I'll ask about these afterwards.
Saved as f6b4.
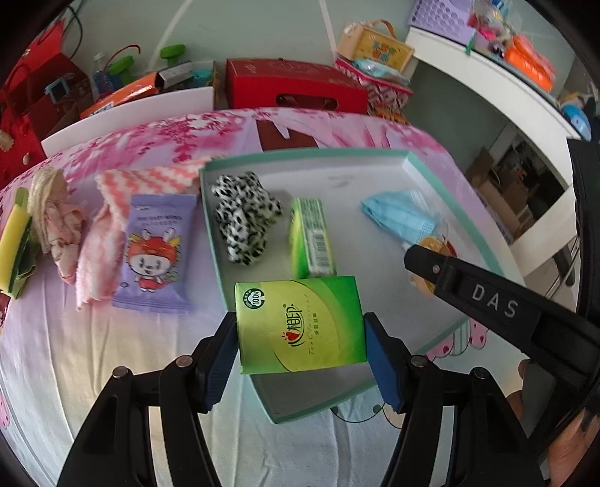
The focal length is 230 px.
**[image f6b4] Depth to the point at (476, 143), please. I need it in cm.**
The z-distance from the camera to the point at (476, 143) is 106.3 cm.

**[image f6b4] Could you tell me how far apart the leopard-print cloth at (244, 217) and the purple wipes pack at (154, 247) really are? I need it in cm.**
The leopard-print cloth at (244, 217) and the purple wipes pack at (154, 247) are 8.0 cm apart.

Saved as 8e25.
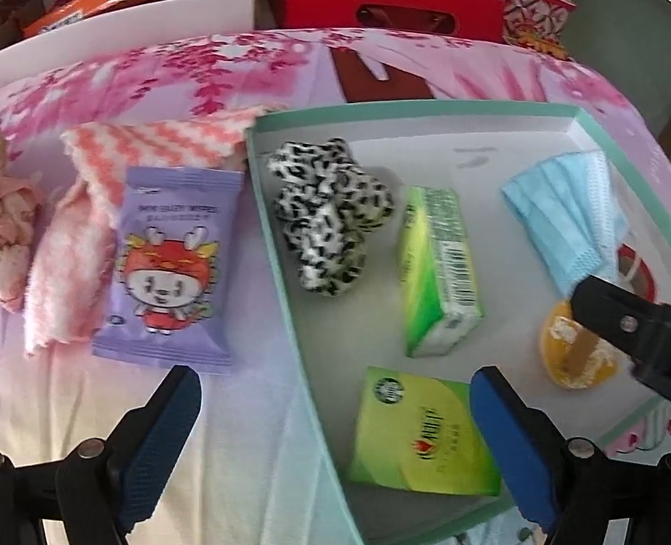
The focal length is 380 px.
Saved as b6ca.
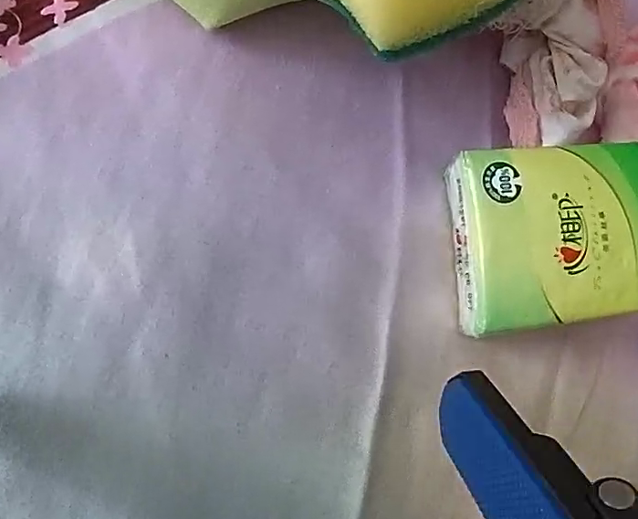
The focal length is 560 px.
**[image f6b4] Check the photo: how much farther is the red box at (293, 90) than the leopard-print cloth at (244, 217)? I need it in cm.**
Relative to the camera, the red box at (293, 90) is deeper than the leopard-print cloth at (244, 217) by 26.3 cm.

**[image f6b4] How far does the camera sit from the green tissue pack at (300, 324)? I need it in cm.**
The image puts the green tissue pack at (300, 324) at a depth of 10.8 cm.

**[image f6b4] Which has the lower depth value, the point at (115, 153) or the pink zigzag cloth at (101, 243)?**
Weighing the point at (115, 153) against the pink zigzag cloth at (101, 243) for camera distance, the nearer is the pink zigzag cloth at (101, 243).

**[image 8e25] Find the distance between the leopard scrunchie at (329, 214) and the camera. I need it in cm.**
The z-distance from the camera to the leopard scrunchie at (329, 214) is 14.4 cm.

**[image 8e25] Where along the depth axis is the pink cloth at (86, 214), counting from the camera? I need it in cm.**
The pink cloth at (86, 214) is at a depth of 17.3 cm.

